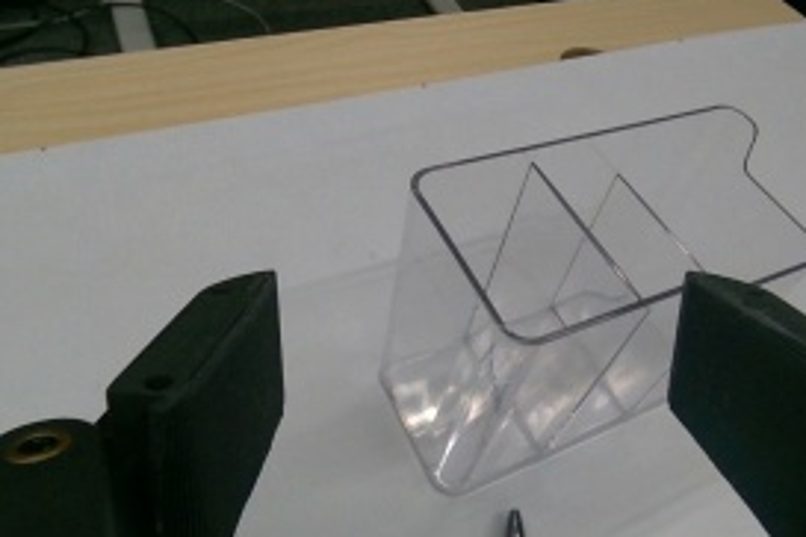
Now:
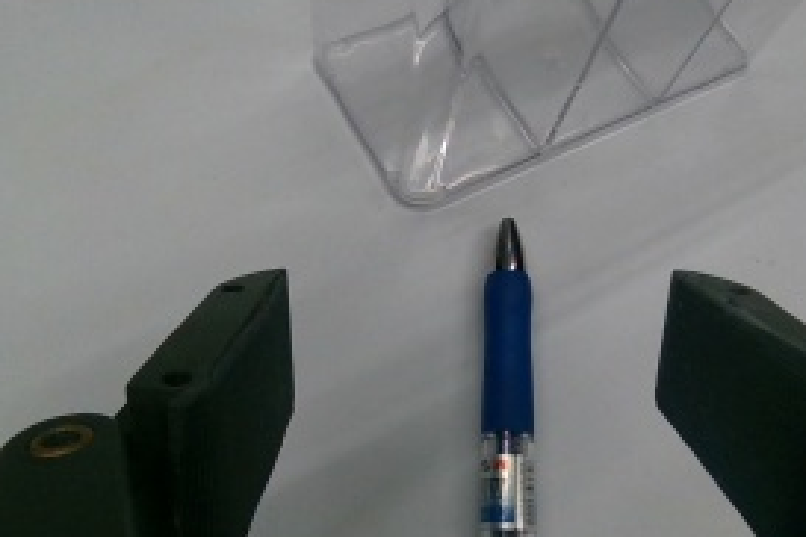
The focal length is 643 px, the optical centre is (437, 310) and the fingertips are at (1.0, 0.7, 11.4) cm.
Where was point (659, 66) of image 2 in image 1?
[633, 390]
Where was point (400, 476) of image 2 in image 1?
out of view
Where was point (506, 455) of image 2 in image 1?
out of view
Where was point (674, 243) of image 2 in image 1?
[637, 530]
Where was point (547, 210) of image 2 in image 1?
[544, 499]
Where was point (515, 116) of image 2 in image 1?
[525, 426]
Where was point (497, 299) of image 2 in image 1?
out of view
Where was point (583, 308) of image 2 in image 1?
out of view
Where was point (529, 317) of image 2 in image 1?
out of view
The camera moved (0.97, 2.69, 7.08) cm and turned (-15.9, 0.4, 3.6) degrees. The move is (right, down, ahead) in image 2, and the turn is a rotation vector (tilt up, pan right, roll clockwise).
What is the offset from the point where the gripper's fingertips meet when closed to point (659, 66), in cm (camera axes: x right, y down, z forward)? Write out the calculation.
In image 1: (633, 390)
Lens distortion: small
Without the rotation = (633, 390) rotated by (15.9, -0.4, -3.6) degrees = (628, 198)
Parallax in y = 198 − 66 = 132 px
Pixels from centre = 198 − 310 = -112 px
Depth = (focal length × move down − pixels from centre × move ahead) ÷ parallax = (643 × 2.69 − (-112) × 7.08) ÷ 132 = (1729.67 − (-792.96)) ÷ 132 = 2522.63 ÷ 132 = 19.1 cm
Right of the camera = (x − centre x) × depth ÷ focal length = (659 − 437) × 19.1 ÷ 643 = 6.6 cm
Down from the camera = (y − centre y) × depth ÷ focal length = (66 − 310) × 19.1 ÷ 643 = -7.2 cm
Offset = (right, down, depth) − fingertips = (6.6, -7.2, 19.1) − (1.0, 0.7, 11.4) = (5.6, -7.9, 7.7) cm
Between the fingers? no
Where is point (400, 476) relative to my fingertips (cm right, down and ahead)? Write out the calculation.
In image 1: out of view, so can't triangulate
Depth by eye ≈ 14.3 cm
Right of the camera = (x − centre x) × depth ÷ focal length = (400 − 437) × 14.3 ÷ 643 = -0.8 cm
Down from the camera = (y − centre y) × depth ÷ focal length = (476 − 310) × 14.3 ÷ 643 = 3.7 cm
Offset = (right, down, depth) − fingertips = (-0.8, 3.7, 14.3) − (1.0, 0.7, 11.4) = (-1.8, 3.0, 2.9) cm
Between the fingers? no
